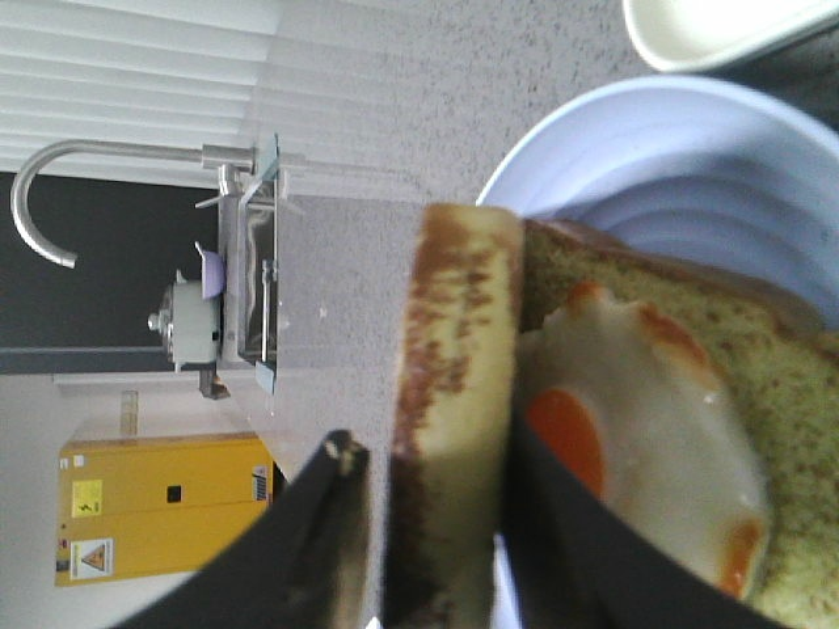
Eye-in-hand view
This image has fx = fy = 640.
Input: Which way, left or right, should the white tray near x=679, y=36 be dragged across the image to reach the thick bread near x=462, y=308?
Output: left
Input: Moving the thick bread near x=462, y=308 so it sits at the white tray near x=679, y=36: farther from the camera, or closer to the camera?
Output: farther
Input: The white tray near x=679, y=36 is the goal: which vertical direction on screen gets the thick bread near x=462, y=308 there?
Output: up
